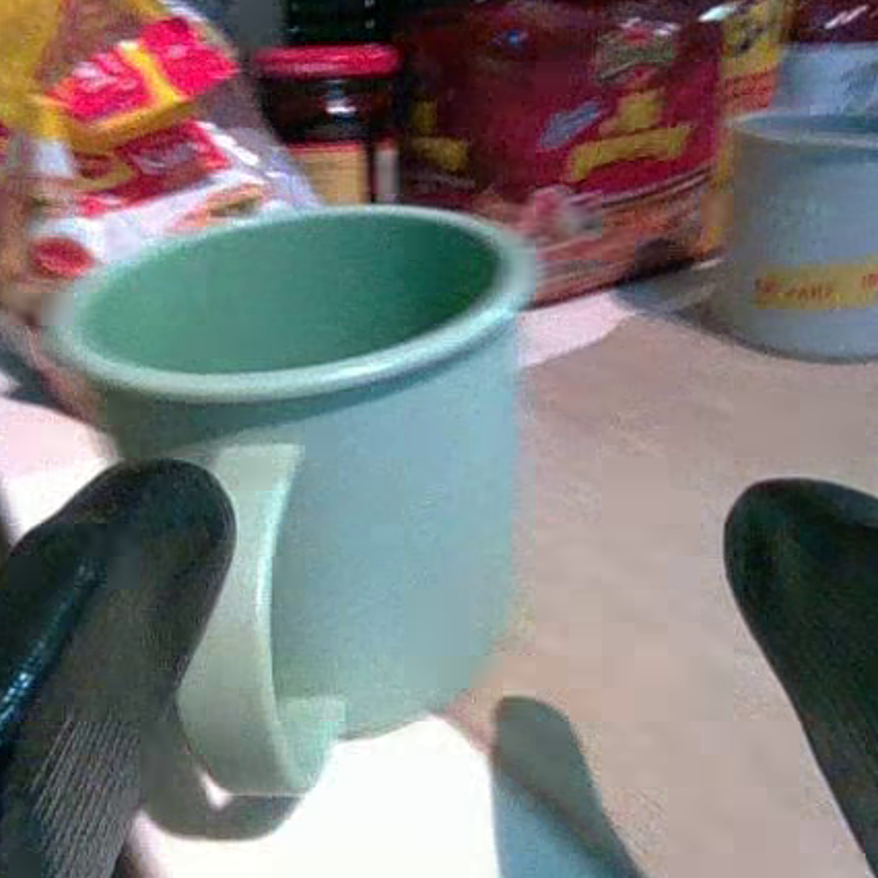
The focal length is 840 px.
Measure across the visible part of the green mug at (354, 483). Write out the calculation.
Actual span: about 10.8 cm
Edges: (265, 222), (432, 707)
Span in the image = sqrt((432 - 265)^2 + (707 - 222)^2) = 513 px
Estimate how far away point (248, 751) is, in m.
0.12
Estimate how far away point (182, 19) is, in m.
0.27
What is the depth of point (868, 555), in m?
0.07
